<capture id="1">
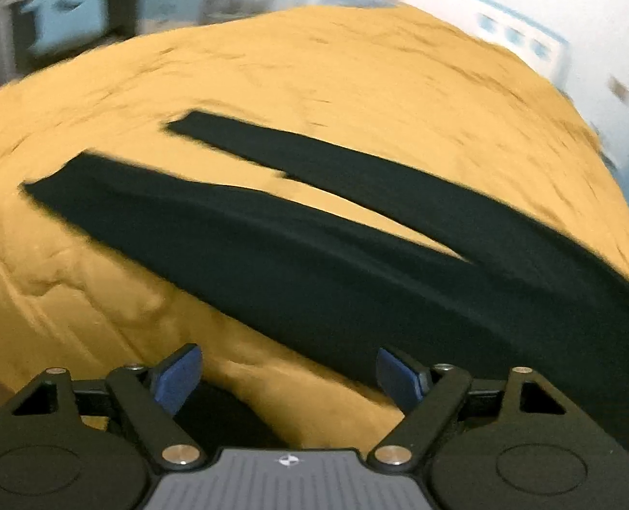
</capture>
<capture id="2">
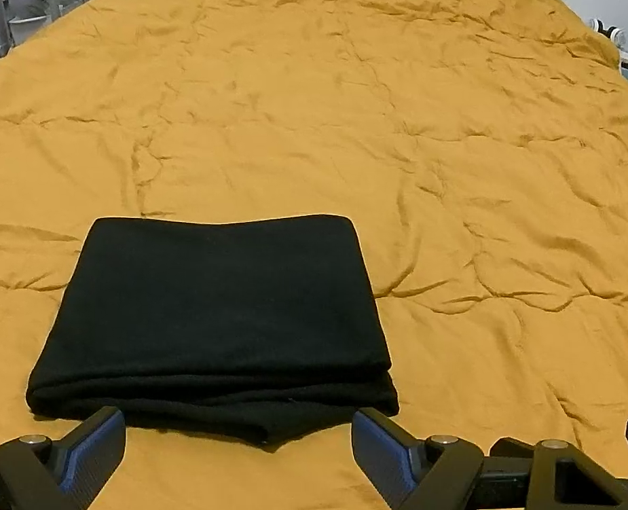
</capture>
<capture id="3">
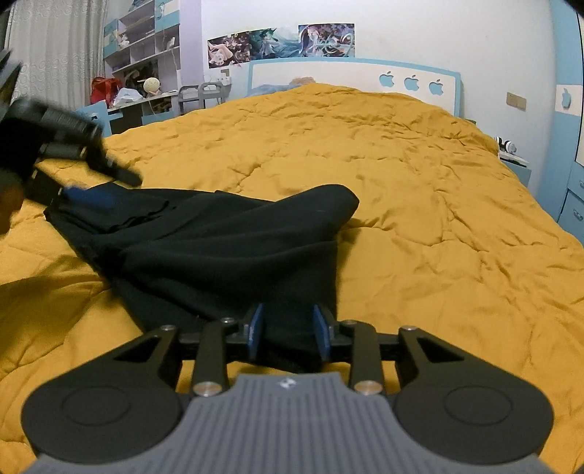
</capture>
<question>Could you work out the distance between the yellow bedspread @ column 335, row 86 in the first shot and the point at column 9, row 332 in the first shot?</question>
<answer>73.7 centimetres</answer>
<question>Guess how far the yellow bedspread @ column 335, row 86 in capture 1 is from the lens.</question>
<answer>73.0 centimetres</answer>
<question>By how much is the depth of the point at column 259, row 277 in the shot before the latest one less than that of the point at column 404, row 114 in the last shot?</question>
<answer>75.0 centimetres</answer>
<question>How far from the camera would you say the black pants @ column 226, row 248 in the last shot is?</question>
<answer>18.2 centimetres</answer>
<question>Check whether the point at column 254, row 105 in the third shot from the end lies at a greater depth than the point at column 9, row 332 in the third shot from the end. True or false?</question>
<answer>True</answer>
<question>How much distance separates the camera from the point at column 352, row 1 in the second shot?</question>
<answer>122.3 centimetres</answer>
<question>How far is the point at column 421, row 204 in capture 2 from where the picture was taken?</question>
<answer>53.7 centimetres</answer>
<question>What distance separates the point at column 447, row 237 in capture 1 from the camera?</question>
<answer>40.1 centimetres</answer>
